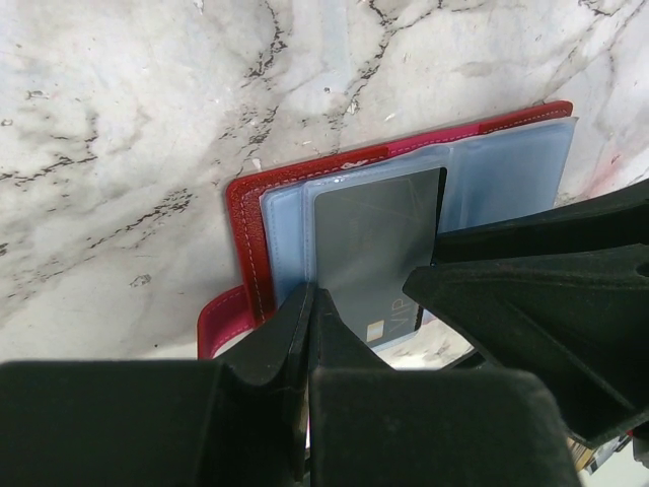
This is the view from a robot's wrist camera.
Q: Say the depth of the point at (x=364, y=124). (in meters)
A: Around 0.134 m.
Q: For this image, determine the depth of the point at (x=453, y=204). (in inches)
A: Around 6.4 in.
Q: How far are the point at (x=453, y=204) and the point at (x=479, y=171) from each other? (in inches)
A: 0.6 in or so.
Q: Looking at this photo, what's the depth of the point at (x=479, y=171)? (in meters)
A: Its depth is about 0.159 m.
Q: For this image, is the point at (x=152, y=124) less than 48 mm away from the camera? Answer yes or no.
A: No.
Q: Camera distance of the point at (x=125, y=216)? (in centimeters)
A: I'd say 11.1 cm.
